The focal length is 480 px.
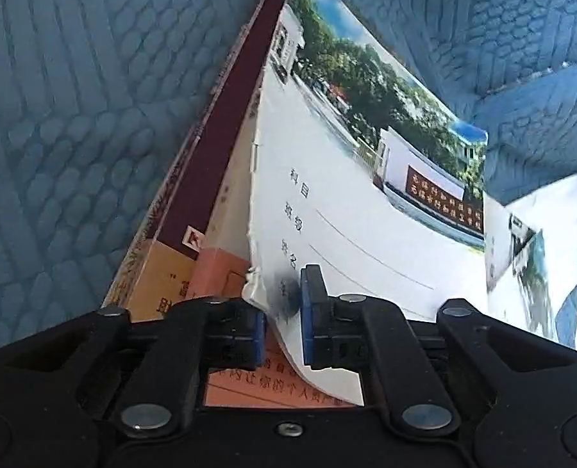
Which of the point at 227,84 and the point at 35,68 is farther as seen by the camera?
the point at 227,84

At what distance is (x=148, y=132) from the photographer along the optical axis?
198 millimetres

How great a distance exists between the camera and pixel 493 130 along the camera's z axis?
1.303ft

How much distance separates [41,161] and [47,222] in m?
0.023

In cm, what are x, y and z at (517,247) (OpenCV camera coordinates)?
(22.4, 1.9, 43.8)

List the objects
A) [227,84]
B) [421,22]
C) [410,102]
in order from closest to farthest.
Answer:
1. [227,84]
2. [410,102]
3. [421,22]

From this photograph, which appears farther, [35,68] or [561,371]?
[35,68]

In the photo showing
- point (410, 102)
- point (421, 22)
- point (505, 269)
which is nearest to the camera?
point (410, 102)

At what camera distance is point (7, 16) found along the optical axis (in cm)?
15.6

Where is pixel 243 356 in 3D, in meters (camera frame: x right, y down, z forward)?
(-0.010, 0.028, 0.106)

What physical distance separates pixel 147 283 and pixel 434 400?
127 mm

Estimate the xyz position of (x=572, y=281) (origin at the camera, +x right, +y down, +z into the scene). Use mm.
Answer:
(371, 74, 555)

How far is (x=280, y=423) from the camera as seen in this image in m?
0.065

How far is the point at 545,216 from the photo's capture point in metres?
0.473

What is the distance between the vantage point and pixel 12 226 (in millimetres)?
158

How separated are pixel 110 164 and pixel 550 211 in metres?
0.461

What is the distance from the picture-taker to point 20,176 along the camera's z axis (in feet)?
0.527

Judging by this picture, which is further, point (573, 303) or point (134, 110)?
point (573, 303)

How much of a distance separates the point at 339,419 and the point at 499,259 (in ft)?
1.286

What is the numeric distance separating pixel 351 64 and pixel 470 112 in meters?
0.195

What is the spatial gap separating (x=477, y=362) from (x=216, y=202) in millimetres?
135

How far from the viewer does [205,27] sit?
8.68 inches

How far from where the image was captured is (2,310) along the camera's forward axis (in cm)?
15.3
